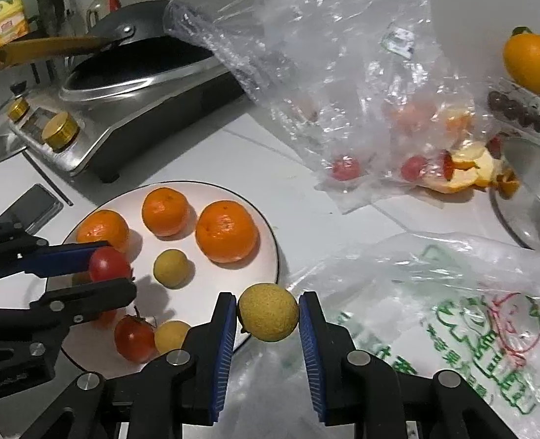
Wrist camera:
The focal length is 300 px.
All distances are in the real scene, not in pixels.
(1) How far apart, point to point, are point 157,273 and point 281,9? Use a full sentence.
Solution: Measured in 3D, the distance from point 157,273 to point 281,9 is 24.2 cm.
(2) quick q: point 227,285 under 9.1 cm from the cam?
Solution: No.
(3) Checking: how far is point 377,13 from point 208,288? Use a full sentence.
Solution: The vector from point 377,13 to point 208,288 has a length of 28.2 cm.
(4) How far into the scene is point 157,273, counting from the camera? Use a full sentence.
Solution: Point 157,273 is at a depth of 19.8 cm.
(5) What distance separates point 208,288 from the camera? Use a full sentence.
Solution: Point 208,288 has a depth from the camera of 20.8 cm.
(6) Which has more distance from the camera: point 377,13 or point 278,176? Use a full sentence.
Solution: Out of point 278,176 and point 377,13, the one further from the camera is point 278,176.
